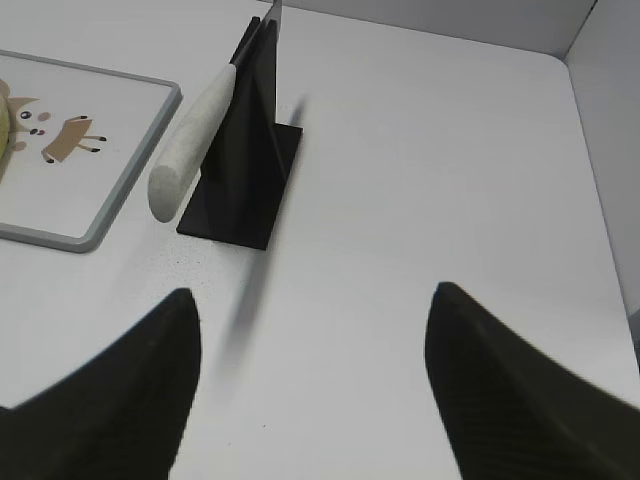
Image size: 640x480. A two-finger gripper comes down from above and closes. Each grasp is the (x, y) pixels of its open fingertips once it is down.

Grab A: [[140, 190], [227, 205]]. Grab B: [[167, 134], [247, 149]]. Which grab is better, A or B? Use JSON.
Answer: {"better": "B", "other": "off_balance"}

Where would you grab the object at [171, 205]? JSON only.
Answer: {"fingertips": [[171, 128], [249, 142]]}

